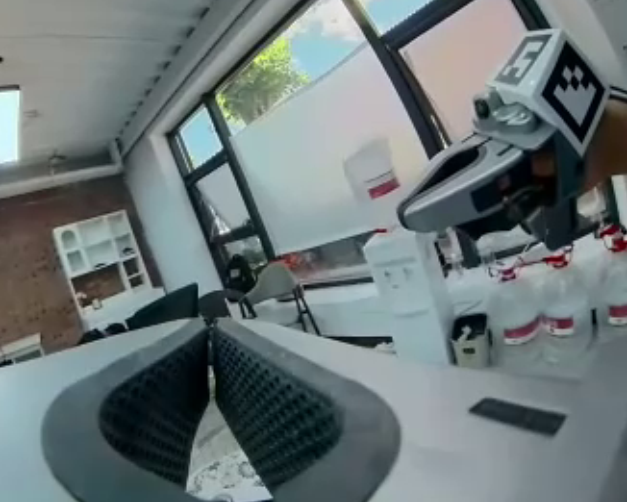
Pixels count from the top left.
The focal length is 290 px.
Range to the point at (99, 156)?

About 3.466 m

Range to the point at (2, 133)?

About 1.332 m

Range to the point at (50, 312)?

About 2.906 m

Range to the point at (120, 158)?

About 3.555 m

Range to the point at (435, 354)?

About 1.969 m

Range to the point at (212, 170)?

About 3.380 m

